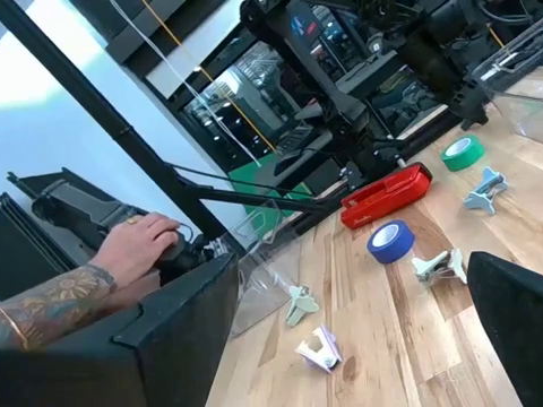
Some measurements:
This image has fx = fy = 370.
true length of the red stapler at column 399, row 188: 7 inches
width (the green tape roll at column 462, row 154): 2 inches
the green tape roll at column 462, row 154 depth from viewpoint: 22 inches
